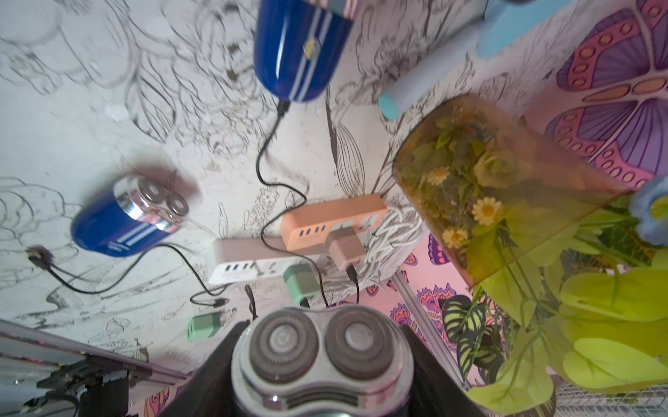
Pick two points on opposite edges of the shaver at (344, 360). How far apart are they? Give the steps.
Physical size ~ 5.1 cm
Endpoints: (231, 360), (413, 360)
Apparent size = 413 - 231 = 182 px
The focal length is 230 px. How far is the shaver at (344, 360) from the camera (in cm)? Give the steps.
Depth = focal length * physical size / apparent size = 230 * 5.1 / 182 = 6.4 cm
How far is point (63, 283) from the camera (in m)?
0.226
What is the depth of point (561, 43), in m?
0.295
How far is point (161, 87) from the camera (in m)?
0.149
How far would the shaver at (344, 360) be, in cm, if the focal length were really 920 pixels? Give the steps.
Depth = focal length * physical size / apparent size = 920 * 5.1 / 182 = 25.8 cm
